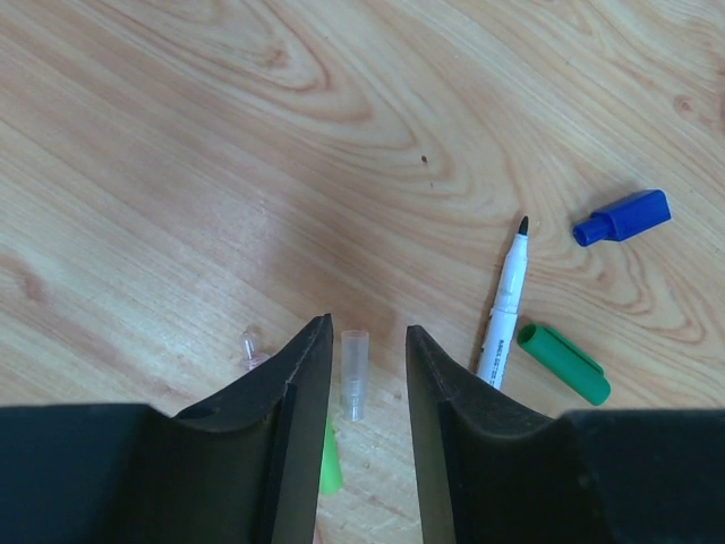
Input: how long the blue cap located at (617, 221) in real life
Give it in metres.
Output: 0.035 m
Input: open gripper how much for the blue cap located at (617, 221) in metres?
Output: 0.013 m
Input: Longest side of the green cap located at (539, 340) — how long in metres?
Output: 0.043 m
